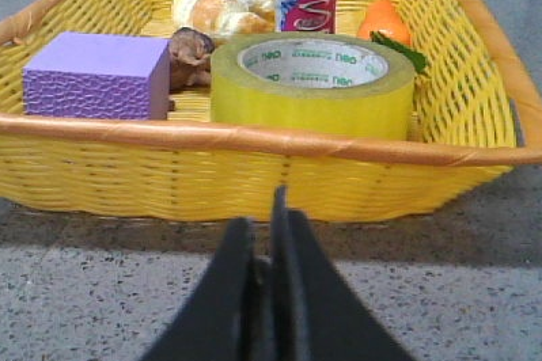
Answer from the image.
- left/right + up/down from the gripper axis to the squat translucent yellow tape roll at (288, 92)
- 0.012 meters right; 0.046 meters down.
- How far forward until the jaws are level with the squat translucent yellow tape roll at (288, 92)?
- 0.200 meters.
